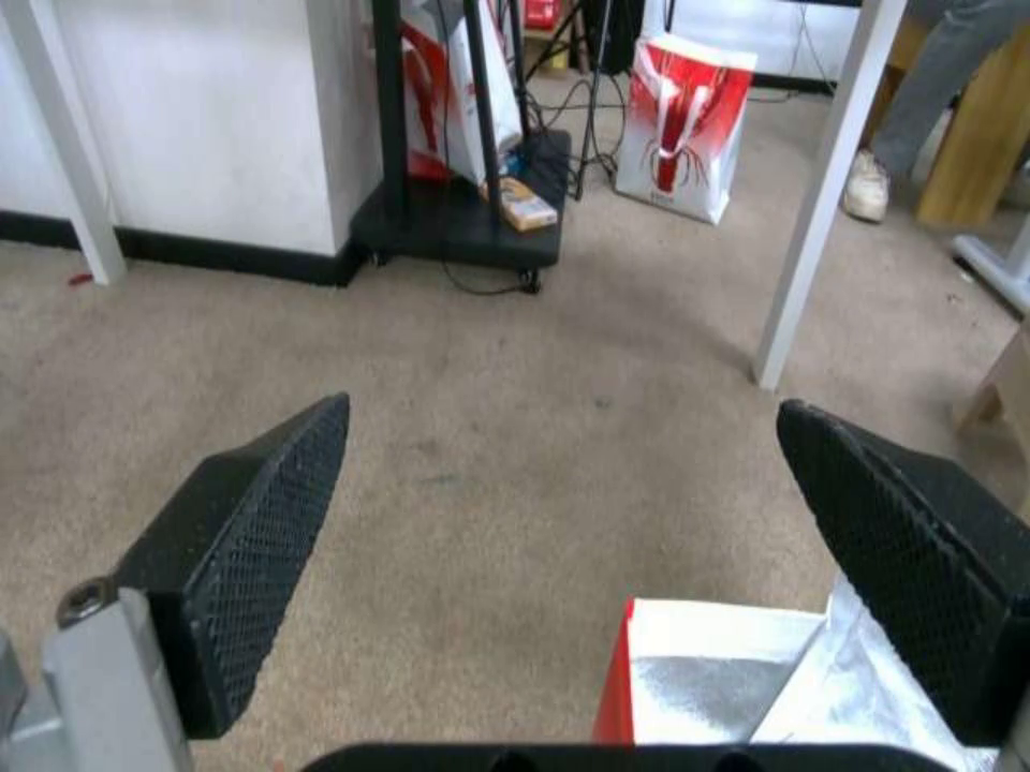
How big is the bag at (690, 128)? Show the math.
Physical size ~ 28.3 cm
Opposite edges: (627, 116), (739, 138)
Size in the image = sqrt((739 - 627)**2 + (138 - 116)**2) = 114 px
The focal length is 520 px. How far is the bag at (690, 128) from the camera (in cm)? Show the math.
Depth = focal length * physical size / size in the image = 520 * 28.3 / 114 = 129.1 cm
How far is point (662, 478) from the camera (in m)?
0.74
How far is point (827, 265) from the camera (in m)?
1.26
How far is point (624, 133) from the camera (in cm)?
140.1
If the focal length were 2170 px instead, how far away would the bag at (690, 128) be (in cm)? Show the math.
Depth = focal length * physical size / size in the image = 2170 * 28.3 / 114 = 538.7 cm
